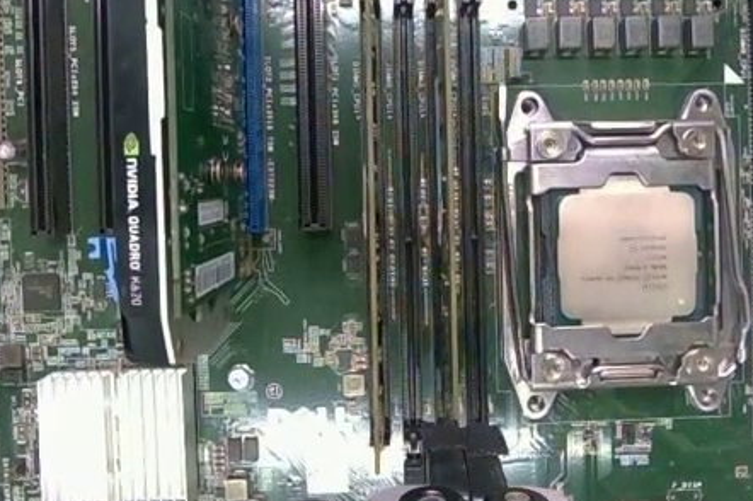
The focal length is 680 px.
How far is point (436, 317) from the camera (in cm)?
21.2
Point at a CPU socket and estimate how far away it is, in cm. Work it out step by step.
Location: (627, 259)
Endpoints: (625, 123), (625, 385)
Apparent size = 385 - 123 = 262 px
True size ≈ 8.2 cm
Distance from the camera = focal length · true size / apparent size = 680 · 8.2 / 262 = 21.3 cm
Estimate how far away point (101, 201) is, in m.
0.20
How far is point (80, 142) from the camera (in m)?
0.21
